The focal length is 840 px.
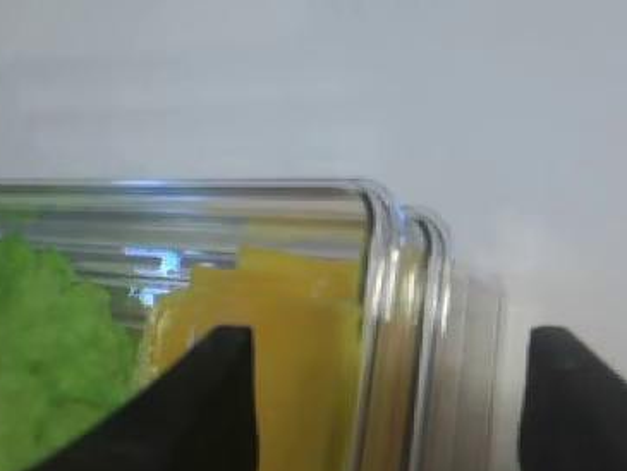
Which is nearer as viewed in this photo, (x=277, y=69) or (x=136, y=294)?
(x=136, y=294)

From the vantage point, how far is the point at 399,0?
24.1 centimetres

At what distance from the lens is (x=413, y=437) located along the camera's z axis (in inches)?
6.59

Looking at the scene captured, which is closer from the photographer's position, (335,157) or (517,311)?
(517,311)

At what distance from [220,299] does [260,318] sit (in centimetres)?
1.6

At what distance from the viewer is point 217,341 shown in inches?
4.46

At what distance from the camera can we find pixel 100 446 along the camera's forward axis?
0.086 metres

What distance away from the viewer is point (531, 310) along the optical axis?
200 mm

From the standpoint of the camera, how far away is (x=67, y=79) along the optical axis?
1.031ft

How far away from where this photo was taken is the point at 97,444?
0.283 feet

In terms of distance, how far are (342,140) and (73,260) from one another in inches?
3.27

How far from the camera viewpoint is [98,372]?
0.763 feet

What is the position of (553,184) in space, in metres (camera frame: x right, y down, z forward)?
(0.060, -0.013, 0.204)

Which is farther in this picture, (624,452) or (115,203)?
(115,203)

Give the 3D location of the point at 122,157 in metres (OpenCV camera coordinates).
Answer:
(-0.064, -0.026, 0.290)

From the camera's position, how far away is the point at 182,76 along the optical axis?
0.929 ft

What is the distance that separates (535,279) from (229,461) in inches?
4.53

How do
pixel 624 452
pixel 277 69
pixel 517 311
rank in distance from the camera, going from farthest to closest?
pixel 277 69 → pixel 517 311 → pixel 624 452

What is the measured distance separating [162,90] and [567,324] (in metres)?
0.160

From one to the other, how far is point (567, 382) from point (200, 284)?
13.2 centimetres

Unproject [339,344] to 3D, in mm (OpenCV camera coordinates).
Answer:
(5, 22, 167)

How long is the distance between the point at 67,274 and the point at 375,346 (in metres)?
0.121

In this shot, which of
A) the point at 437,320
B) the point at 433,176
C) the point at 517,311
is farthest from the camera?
the point at 433,176
